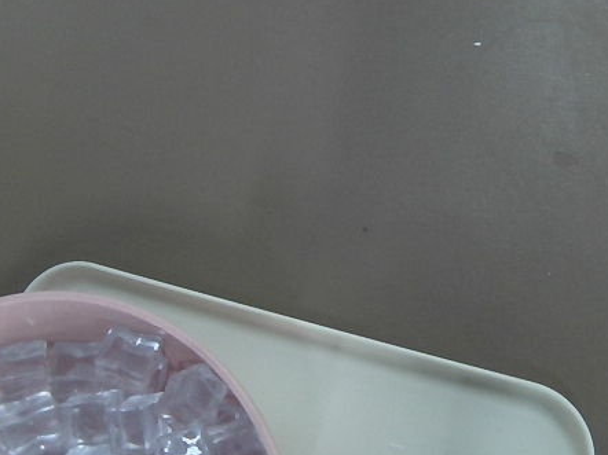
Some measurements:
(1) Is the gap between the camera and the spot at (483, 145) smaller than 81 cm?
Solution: Yes
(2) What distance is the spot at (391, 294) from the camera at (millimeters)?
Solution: 336
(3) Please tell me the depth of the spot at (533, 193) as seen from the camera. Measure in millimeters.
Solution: 334
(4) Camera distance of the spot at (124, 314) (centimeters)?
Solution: 26.4
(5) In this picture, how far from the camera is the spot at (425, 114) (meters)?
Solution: 0.353
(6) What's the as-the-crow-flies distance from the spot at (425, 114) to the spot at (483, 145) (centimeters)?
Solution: 3.6
